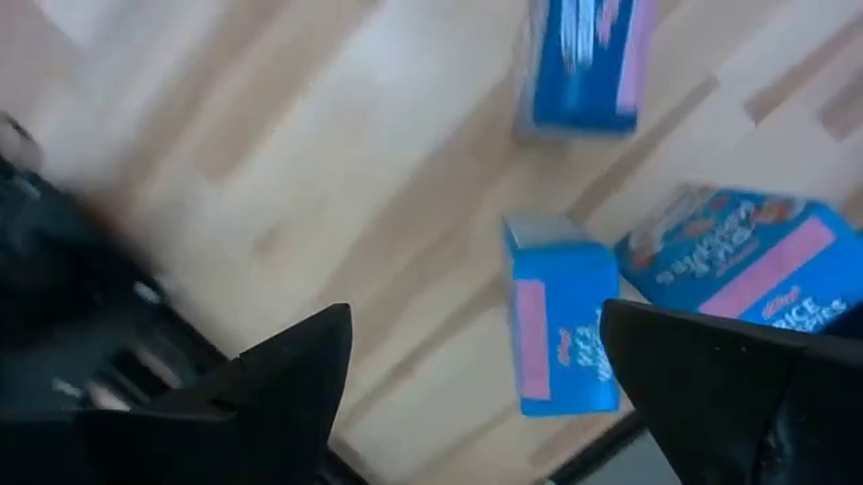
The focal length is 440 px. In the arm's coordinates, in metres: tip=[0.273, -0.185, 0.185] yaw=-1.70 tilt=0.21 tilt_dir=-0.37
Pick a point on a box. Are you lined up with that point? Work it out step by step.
Box: at (561, 263)
Where the gripper would land: (437, 235)
Gap right in the picture ≈ 0.044 m
Gap up in the picture ≈ 0.002 m
Picture right, in the arm's axes = (cos(yaw), sin(yaw)) = (cos(-1.70), sin(-1.70)) = (-0.129, -0.992)
Picture up, in the arm's axes = (-sin(yaw), cos(yaw)) = (0.992, -0.129)
Move = gap right × picture right + gap up × picture up = 0.044 × (-0.129, -0.992) + 0.002 × (0.992, -0.129) = (-0.004, -0.044) m
New position = tip + move = (0.273, -0.185) + (-0.004, -0.044) = (0.269, -0.229) m
Length of the move = √((-0.004)² + (-0.044)²) = 0.044 m
Lined up (within 0.02 m)? 0.044 ≥ 0.02, so no
